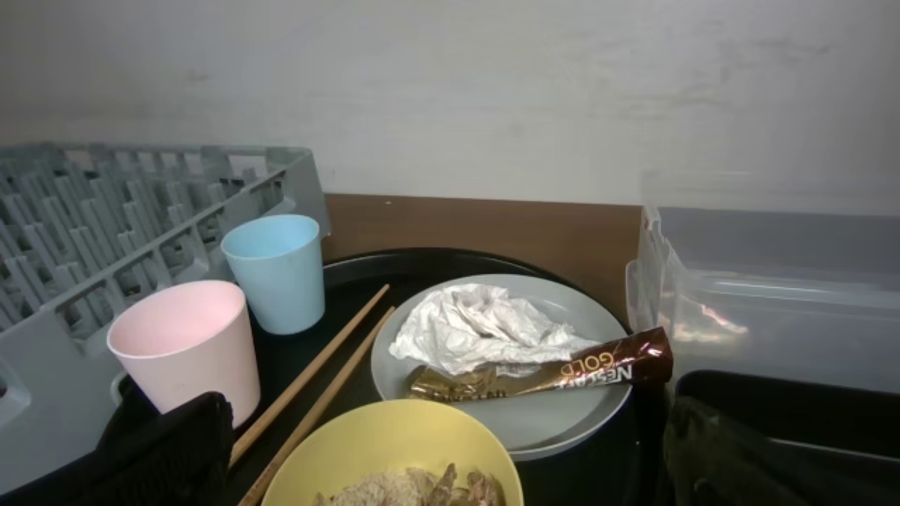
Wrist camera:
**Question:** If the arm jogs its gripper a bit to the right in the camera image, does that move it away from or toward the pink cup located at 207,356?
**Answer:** away from

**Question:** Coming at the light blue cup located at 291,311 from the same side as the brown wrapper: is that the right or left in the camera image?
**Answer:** right

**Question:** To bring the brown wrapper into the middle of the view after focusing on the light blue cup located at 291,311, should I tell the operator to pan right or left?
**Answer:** right

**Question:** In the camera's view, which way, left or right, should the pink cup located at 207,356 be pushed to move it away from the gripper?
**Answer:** left

